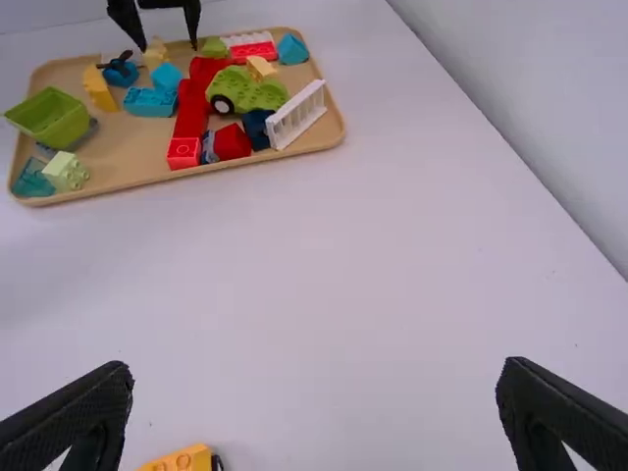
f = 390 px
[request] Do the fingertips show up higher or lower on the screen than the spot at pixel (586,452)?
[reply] Higher
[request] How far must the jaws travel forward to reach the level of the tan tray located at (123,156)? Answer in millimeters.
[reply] 372 millimetres
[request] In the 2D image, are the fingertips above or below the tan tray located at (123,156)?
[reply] Below
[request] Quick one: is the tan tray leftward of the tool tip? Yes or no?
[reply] Yes
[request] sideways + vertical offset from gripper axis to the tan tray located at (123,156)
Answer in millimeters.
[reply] Left by 226 millimetres / down by 34 millimetres
